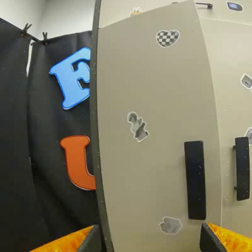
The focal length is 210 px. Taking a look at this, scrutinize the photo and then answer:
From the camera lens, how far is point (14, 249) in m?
0.648

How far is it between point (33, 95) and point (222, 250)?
110.3 cm

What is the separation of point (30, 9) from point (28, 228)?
6.300ft

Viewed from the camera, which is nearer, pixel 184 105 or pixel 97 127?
pixel 184 105

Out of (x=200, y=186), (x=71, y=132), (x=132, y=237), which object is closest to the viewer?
(x=200, y=186)

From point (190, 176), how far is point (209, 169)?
0.032 meters

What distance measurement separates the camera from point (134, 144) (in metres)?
0.364

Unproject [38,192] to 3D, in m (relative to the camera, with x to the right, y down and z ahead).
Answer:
(-0.459, 0.378, 0.931)

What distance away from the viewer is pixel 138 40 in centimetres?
37.5

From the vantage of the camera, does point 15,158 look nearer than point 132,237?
No

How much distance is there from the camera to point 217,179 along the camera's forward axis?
0.901 ft

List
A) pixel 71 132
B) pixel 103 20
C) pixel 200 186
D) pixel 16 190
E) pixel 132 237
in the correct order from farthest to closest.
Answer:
pixel 71 132 > pixel 16 190 > pixel 103 20 > pixel 132 237 > pixel 200 186

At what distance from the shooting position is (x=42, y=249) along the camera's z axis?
0.091m

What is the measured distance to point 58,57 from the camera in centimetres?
105.6

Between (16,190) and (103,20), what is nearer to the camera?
(103,20)

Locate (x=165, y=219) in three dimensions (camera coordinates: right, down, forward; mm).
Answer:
(66, 187, 319)

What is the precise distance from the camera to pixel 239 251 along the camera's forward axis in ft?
0.264

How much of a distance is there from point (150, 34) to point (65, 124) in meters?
0.775

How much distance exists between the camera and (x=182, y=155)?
313 millimetres

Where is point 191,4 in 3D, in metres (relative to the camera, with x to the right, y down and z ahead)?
(0.116, -0.270, 0.310)

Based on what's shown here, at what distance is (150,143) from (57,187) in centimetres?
79.7

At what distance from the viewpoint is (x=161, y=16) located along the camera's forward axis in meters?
0.349

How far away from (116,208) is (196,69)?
330 millimetres
